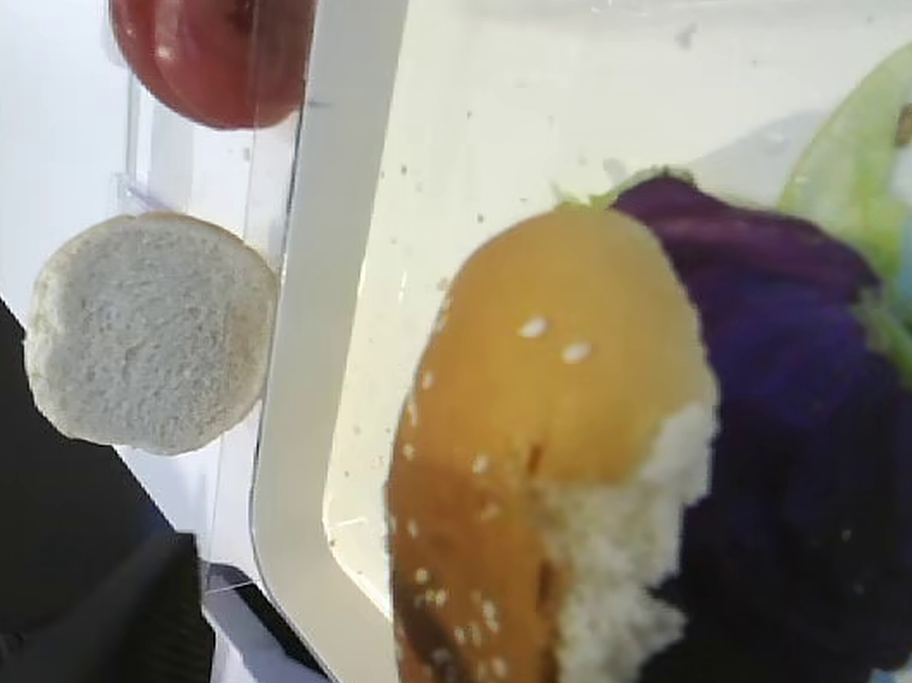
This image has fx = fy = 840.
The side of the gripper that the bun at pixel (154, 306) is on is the left.
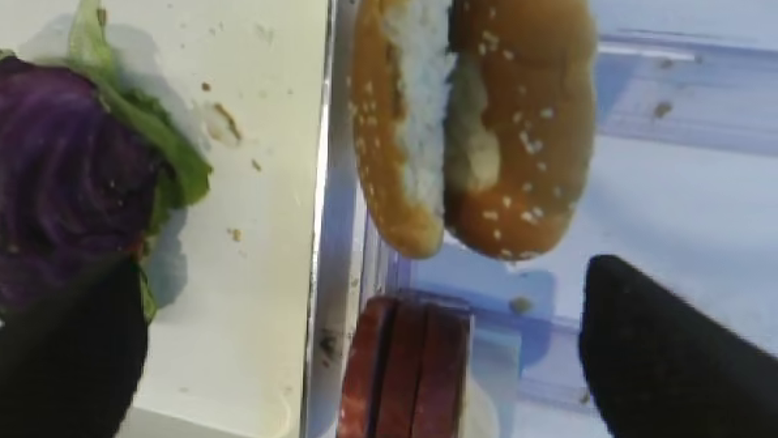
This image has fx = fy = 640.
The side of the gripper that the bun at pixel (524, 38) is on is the right.
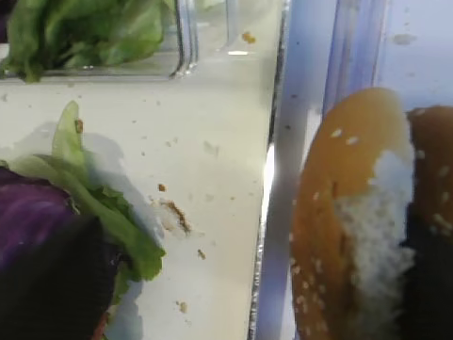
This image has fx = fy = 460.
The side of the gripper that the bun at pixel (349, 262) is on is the right.
